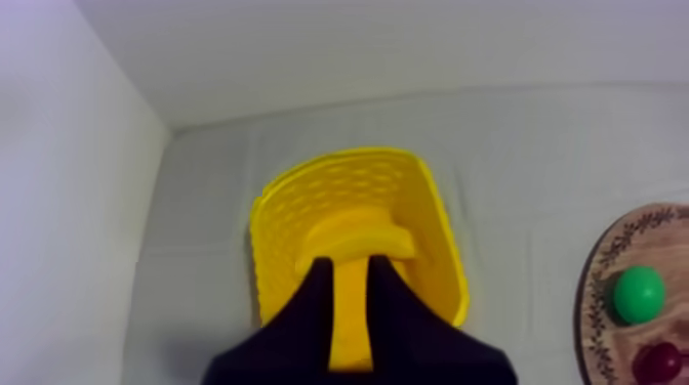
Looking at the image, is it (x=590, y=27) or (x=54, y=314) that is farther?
(x=590, y=27)

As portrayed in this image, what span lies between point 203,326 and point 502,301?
373mm

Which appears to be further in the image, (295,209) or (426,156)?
(426,156)

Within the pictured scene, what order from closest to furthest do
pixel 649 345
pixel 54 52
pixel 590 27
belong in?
1. pixel 649 345
2. pixel 54 52
3. pixel 590 27

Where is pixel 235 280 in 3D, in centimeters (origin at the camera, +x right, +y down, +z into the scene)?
(-14.1, 11.0, 49.4)

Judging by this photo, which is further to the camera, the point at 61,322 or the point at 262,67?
the point at 262,67

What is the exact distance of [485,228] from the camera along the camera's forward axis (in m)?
0.474

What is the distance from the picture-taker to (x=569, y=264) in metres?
0.429

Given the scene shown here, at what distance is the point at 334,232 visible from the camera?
499 mm

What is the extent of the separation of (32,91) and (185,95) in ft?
0.846

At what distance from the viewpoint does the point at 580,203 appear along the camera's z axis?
0.461m

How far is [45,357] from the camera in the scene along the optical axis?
1.123 ft

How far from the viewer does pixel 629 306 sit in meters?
0.349

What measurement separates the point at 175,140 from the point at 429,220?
1.501ft

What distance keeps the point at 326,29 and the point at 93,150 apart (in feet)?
1.190

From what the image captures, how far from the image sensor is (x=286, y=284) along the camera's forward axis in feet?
1.434

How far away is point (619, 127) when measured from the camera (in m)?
0.498

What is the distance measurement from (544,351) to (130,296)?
557 mm

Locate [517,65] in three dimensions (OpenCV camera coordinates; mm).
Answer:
(260, -196, 531)

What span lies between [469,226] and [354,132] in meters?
0.215

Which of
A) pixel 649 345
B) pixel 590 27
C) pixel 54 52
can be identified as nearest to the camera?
pixel 649 345

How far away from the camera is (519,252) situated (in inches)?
17.73

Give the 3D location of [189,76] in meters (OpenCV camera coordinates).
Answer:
(-0.235, -0.181, 0.550)
